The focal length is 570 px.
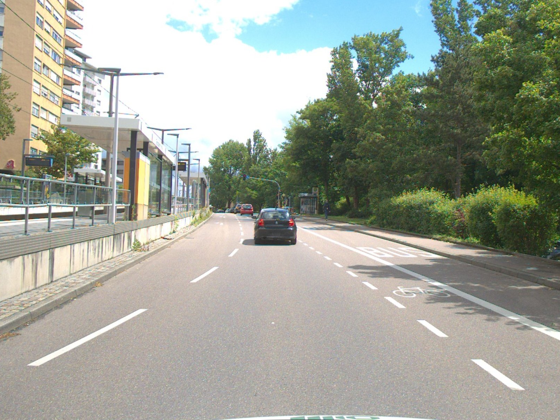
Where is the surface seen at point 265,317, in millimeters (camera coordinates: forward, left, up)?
(7941, 203, -1440)

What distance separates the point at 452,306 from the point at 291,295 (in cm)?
270

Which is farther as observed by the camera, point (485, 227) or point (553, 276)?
point (485, 227)

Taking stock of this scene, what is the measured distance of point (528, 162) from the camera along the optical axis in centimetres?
1704

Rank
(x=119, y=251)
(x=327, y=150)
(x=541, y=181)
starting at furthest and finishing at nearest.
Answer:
(x=327, y=150) > (x=541, y=181) > (x=119, y=251)

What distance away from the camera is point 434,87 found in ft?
127

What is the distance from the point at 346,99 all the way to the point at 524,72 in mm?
44319

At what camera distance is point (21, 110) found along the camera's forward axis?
72.1 meters

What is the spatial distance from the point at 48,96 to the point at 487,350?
269 feet

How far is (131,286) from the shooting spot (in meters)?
10.9

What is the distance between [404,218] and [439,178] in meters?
14.1

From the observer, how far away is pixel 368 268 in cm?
1428

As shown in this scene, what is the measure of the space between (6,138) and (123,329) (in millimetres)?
71717

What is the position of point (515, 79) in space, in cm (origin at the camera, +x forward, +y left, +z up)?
(1421, -603, 319)

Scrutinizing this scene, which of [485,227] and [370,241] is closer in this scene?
[485,227]

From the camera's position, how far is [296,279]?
1199cm

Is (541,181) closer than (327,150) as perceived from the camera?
Yes

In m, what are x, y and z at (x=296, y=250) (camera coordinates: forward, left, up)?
(19.98, -0.58, -1.38)

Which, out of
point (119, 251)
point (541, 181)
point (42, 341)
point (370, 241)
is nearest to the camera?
point (42, 341)

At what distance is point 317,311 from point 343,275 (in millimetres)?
4466

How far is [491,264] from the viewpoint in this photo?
14688 millimetres

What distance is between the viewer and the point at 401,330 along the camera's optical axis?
23.4ft

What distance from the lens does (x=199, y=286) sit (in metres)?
10.9
